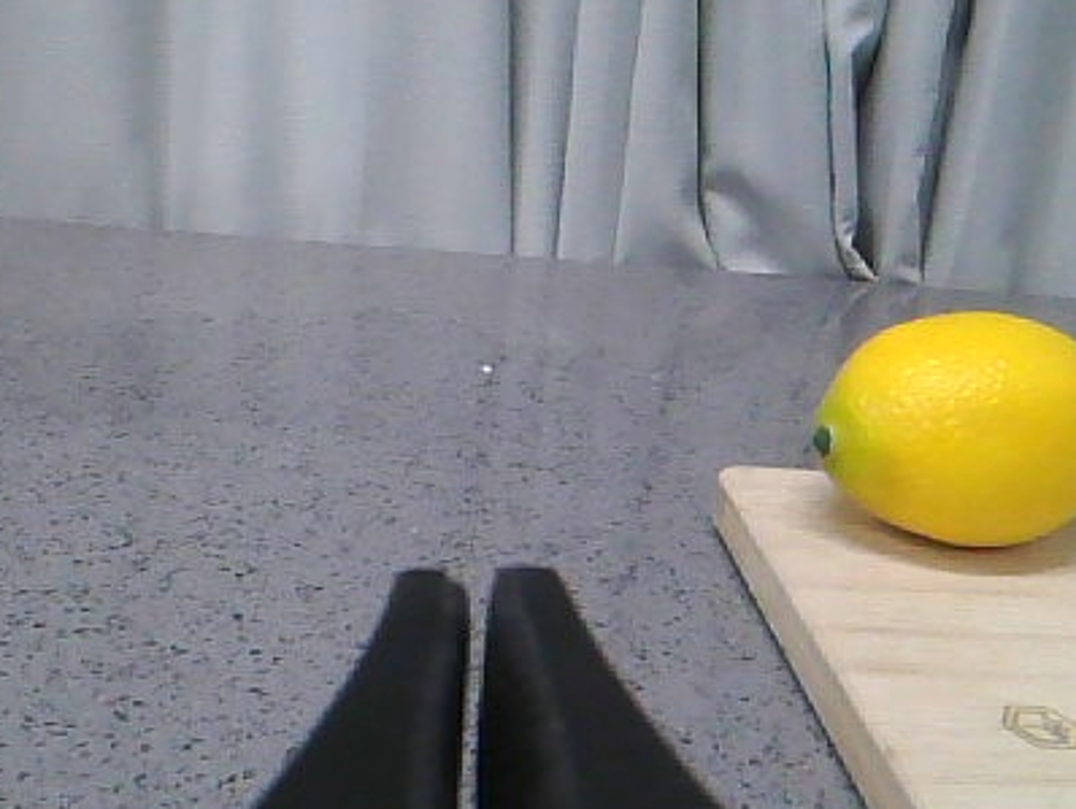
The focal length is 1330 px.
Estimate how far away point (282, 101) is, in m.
0.74
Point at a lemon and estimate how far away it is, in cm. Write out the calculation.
Pixel: (974, 426)
Opposite edges: (936, 536), (1009, 315)
Size in the image = √((1009 − 936)² + (536 − 315)²) = 233 px
Real size ≈ 6.6 cm
Distance from the camera = focal length × real size ÷ size in the image = 1330 × 6.6 ÷ 233 = 37.7 cm
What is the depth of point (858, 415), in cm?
36.2
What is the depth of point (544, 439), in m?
0.48
